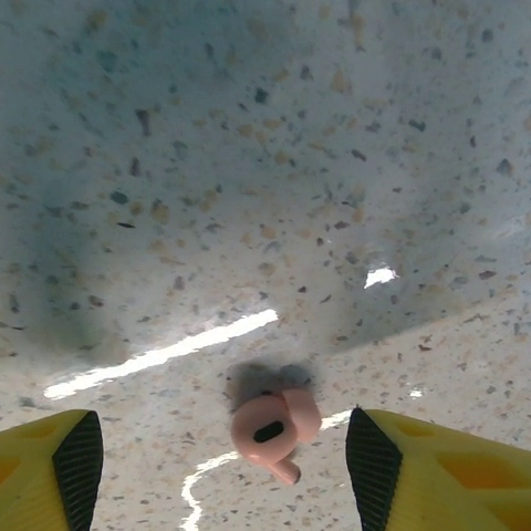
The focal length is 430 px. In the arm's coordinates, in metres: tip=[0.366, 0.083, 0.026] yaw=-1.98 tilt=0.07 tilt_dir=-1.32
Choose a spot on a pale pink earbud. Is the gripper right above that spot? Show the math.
Pale pink earbud: pixel (269, 423)
Where the gripper would land: (220, 383)
Gap right in the image ≈ 0.011 m
Gap up in the image ≈ -0.004 m
Image right, in the arm's axes = (cos(yaw), sin(yaw)) = (cos(-1.98), sin(-1.98)) = (-0.398, -0.917)
Image up, in the arm's axes = (-sin(yaw), cos(yaw)) = (0.917, -0.398)
Move = gap right · image right + gap up · image up = 0.011 · (-0.398, -0.917) + (-0.004) · (0.917, -0.398) = (-0.008, -0.008) m
Goal = tip + move = (0.366, 0.083) + (-0.008, -0.008) = (0.358, 0.075) m
Length of the move = √((-0.008)² + (-0.008)²) = 0.011 m
Lined up (within 0.02 m)? 0.011 < 0.02, so yes
